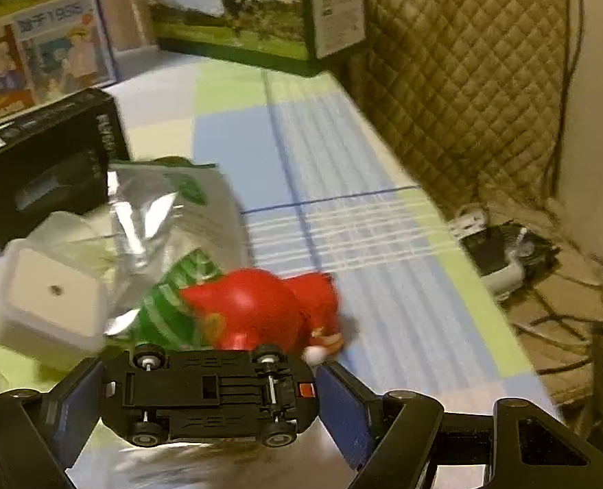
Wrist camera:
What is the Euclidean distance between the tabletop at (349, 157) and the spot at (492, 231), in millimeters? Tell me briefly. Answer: Somewhere around 346 millimeters.
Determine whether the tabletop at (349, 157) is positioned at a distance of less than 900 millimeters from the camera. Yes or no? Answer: Yes.
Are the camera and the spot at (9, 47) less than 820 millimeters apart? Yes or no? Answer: Yes.
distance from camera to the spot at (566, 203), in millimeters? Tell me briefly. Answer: Depth: 860 millimeters.
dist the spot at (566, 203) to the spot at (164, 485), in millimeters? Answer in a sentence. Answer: I'd say 880 millimeters.
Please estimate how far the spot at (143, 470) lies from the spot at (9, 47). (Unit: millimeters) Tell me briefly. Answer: About 509 millimeters, straight-line.
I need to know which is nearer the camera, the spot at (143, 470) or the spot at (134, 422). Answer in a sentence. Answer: The spot at (134, 422) is closer to the camera.
